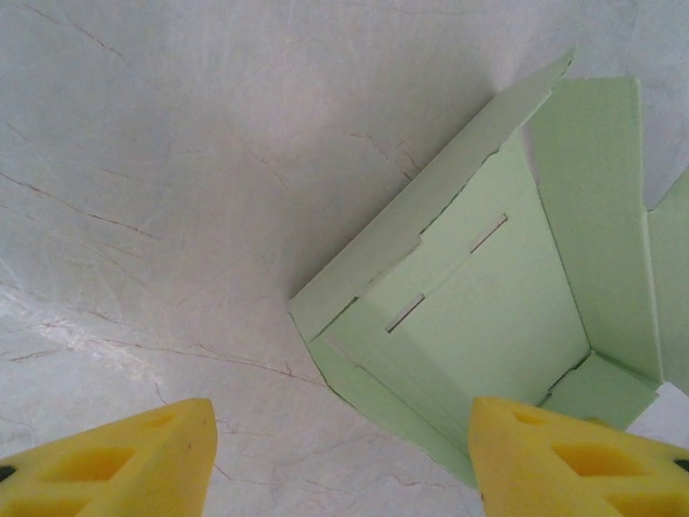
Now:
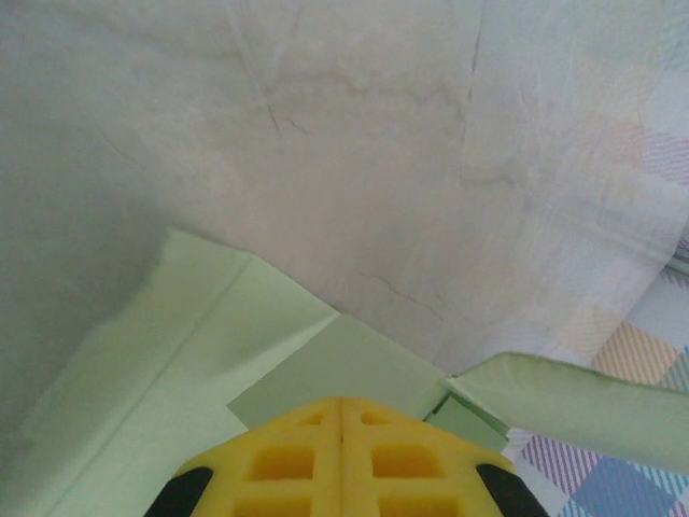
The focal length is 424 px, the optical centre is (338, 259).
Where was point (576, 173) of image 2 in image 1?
out of view
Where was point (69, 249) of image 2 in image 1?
[360, 19]
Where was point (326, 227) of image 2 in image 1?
[516, 75]
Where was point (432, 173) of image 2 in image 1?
[603, 54]
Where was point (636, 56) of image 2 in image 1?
out of view
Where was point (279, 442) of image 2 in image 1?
moved
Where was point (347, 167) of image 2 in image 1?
[540, 19]
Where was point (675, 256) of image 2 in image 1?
out of view
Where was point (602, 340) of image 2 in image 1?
out of view
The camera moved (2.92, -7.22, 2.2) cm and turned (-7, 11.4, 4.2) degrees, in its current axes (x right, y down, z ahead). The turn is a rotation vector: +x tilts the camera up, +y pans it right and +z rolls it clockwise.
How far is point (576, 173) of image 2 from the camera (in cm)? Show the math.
Match in image 1: out of view, so can't triangulate
Estimated depth ≈ 21.4 cm
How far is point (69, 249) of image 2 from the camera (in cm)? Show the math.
Match in image 1: (360, 19)
Lens distortion: small
Corrected for the turn = (360, 19) rotated by (7, -11.4, -4.2) degrees = (252, -57)
Shift in y = -57 − 249 = -306 px
Pixels from centre = -57 − 259 = -316 px
Depth = (focal length × move down − pixels from centre × move ahead) / shift = (424 × (-7.22) − (-316) × 2.2) / (-306) = (-3061.28 − (-695.2)) / (-306) = -2366.08 / (-306) = 7.7 cm
